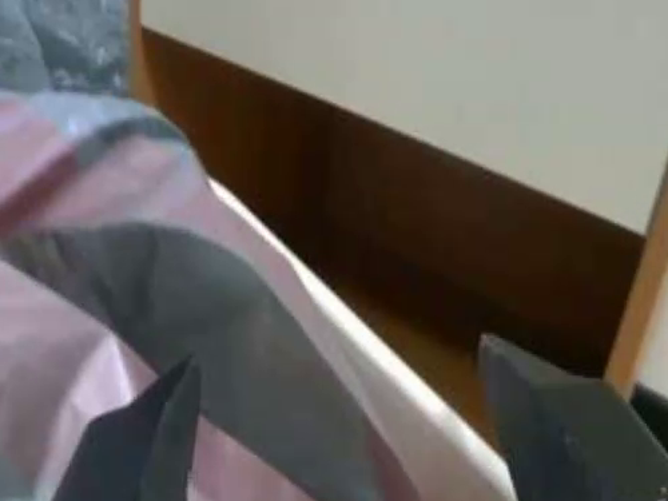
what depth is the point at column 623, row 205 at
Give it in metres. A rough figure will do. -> 0.35
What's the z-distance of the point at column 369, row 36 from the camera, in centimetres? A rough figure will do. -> 40
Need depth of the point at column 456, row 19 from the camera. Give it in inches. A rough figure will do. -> 15
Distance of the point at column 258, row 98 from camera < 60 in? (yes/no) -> Yes
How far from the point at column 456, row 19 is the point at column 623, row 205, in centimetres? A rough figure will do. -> 12
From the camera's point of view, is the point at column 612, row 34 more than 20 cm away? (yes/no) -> Yes
